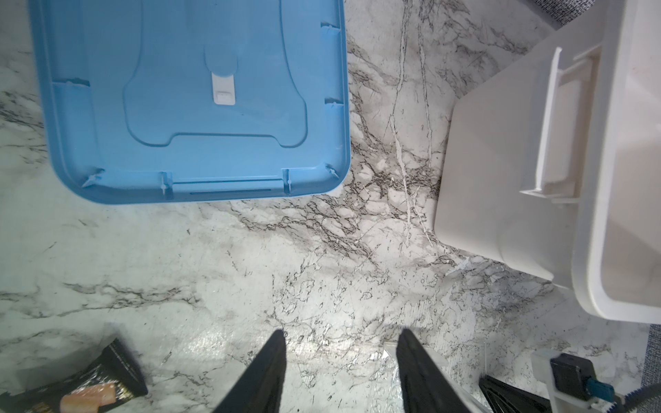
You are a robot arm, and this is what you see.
### If the dark snack packet at [108, 383] and the white plastic latch were both pushed leftward across the camera's view, which of the dark snack packet at [108, 383] or the white plastic latch would be in the lead?
the dark snack packet

### If the dark snack packet at [108, 383] were nudged slightly to the right from the camera's view, would the dark snack packet at [108, 383] and the white plastic latch end up closer together or further apart?
closer together

### Is the gripper's horizontal pixel coordinate larger or smaller than the blue lid's, when x is measured from the right edge of the camera image?
smaller

### A vertical line starts at the photo's centre and slides sideways. To cross the blue lid before reaching a side edge, which way should it slide, right or left?
left

### If the image is covered over from the top downward, is the white plastic latch hidden before the dark snack packet at [108, 383]?
yes

